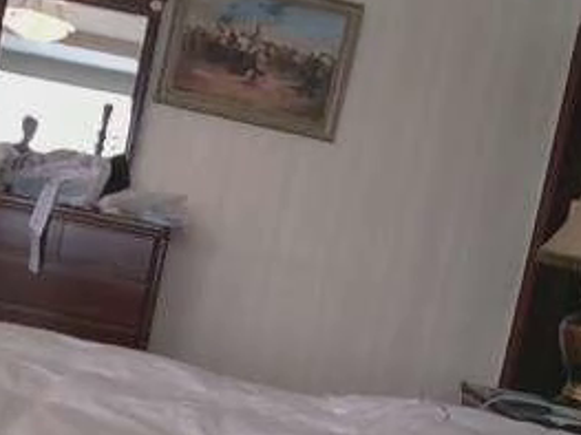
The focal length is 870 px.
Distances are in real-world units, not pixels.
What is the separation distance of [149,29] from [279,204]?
941mm

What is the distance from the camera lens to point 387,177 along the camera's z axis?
12.844 feet

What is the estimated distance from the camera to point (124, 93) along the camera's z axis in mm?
3752

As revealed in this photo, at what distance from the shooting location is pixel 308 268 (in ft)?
12.715

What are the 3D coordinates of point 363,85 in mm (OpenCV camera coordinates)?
(314, -578, 3905)

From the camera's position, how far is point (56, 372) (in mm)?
1454

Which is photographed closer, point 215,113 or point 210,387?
point 210,387

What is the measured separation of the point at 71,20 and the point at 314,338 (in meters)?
1.746

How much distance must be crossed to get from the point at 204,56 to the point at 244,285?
3.349 feet

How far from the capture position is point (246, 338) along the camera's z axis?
3.843m

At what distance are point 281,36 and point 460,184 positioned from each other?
1.029 meters

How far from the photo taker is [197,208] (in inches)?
150.69

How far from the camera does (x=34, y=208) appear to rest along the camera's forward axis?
127.12 inches

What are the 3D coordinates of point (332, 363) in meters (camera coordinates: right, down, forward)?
(0.184, 0.660, 3.881)

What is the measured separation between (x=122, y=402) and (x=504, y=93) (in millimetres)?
3014

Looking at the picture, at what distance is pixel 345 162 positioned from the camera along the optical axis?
3.896 m

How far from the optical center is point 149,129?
3808 millimetres

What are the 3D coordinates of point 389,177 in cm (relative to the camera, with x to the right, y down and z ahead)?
(43.5, -17.0, 391.5)

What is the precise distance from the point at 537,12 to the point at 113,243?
7.046 ft
